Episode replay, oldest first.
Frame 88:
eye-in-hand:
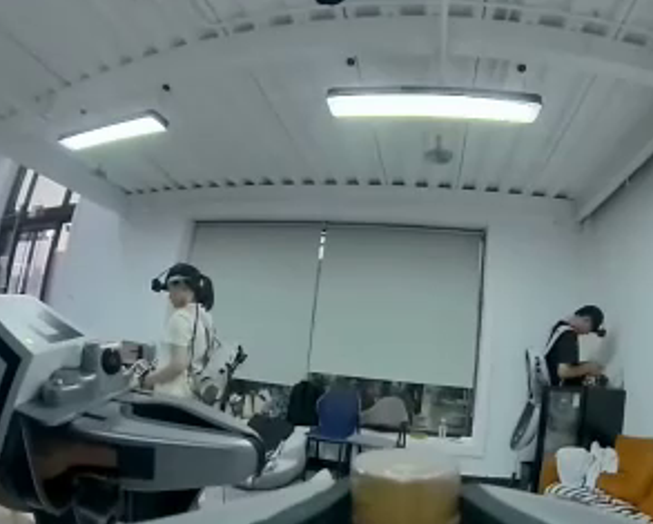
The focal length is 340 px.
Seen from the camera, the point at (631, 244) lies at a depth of 2.17 meters.
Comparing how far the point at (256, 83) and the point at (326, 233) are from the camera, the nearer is the point at (256, 83).
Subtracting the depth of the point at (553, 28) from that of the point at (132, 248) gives 3.15 meters.
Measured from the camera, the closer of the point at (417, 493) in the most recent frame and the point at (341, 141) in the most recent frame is the point at (417, 493) in the most recent frame.
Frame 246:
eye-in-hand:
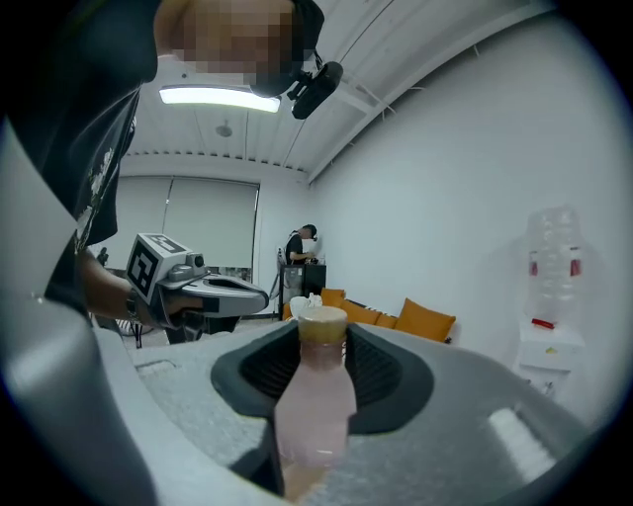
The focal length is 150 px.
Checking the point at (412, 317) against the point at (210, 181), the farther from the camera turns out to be the point at (210, 181).
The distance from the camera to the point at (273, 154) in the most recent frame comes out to 2.46 meters.
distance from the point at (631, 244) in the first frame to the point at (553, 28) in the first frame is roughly 1.90 meters
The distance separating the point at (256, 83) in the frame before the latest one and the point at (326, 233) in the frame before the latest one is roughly 1.94 meters.
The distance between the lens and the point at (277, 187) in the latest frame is 2.93 meters.
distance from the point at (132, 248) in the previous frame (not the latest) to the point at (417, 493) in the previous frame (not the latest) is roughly 5.36 meters
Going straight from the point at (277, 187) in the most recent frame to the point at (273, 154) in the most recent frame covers 0.67 meters.
